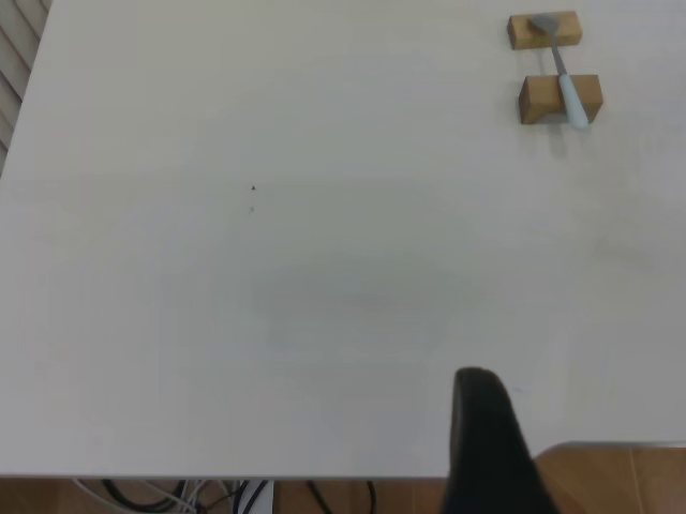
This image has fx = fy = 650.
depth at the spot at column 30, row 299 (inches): 20.0
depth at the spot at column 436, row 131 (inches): 22.3
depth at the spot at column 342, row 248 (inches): 20.4
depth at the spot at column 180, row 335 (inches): 19.3
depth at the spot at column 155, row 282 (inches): 20.2
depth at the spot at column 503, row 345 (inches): 18.8
